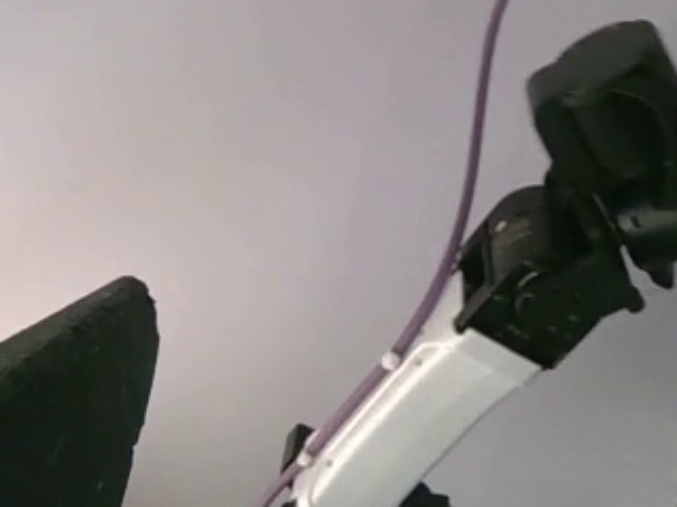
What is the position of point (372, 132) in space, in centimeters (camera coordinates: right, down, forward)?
(3.3, -11.4, 85.3)

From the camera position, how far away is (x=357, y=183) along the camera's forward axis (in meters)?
0.863

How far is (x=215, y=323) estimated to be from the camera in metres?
0.882

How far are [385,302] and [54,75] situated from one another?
367mm

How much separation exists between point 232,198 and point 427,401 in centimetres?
40.4

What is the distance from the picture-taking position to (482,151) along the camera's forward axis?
2.837 ft

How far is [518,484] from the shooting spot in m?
0.946

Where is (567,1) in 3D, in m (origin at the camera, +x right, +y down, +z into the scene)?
(0.218, -0.240, 0.838)

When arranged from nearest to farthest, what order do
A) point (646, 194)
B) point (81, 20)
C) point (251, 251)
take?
point (646, 194)
point (81, 20)
point (251, 251)

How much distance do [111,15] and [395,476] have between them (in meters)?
0.495

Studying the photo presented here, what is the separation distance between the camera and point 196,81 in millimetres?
830

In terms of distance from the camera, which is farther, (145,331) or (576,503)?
(576,503)

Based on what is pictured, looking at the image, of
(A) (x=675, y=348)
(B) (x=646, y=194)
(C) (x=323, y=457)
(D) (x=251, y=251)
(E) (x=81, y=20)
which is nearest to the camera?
(B) (x=646, y=194)

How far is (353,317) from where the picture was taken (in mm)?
892

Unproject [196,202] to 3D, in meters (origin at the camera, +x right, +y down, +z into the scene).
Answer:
(-0.129, -0.048, 0.855)

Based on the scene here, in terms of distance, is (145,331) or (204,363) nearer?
(145,331)

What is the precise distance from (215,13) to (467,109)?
248 mm

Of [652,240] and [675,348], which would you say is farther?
[675,348]

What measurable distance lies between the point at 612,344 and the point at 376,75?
0.364 metres

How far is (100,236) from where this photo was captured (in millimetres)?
855

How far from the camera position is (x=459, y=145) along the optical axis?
86.2 cm

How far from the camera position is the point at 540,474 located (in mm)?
946

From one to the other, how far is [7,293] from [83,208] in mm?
103
